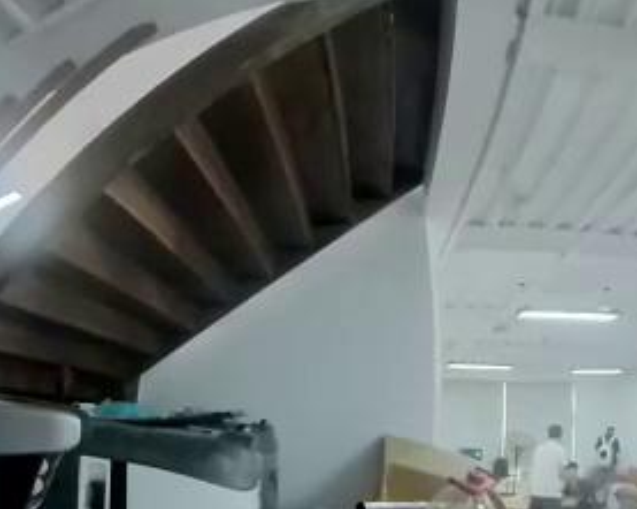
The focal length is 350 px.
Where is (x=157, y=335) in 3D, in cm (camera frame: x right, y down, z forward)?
(-92.5, 44.2, 183.2)

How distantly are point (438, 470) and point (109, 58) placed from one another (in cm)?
214.2

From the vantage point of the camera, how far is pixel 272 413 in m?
1.769

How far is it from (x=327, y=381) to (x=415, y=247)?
2.985 ft

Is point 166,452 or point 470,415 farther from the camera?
point 470,415

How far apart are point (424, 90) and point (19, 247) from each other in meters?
1.754

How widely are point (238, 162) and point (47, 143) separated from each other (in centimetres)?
73.4

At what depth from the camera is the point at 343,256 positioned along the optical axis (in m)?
2.085

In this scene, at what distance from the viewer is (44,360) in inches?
46.80

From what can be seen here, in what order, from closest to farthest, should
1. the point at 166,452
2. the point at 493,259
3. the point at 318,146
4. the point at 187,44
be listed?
1. the point at 166,452
2. the point at 187,44
3. the point at 318,146
4. the point at 493,259

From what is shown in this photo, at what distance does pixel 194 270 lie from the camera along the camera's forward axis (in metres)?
1.528

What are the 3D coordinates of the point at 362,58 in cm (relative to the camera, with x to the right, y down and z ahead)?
(18.8, -73.6, 134.9)

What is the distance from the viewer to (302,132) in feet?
4.871

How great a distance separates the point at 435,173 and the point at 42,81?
6.017ft

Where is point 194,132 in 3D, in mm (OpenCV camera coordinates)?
(-383, -417, 1119)

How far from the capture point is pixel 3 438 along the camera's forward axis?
0.368ft

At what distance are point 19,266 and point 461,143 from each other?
188.6 centimetres

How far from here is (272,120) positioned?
4.186ft

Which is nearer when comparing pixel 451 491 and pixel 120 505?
pixel 120 505

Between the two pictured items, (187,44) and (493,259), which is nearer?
(187,44)

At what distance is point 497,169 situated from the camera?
2197 mm

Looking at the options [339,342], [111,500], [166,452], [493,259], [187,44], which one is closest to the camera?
[111,500]

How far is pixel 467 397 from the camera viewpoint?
5.935m
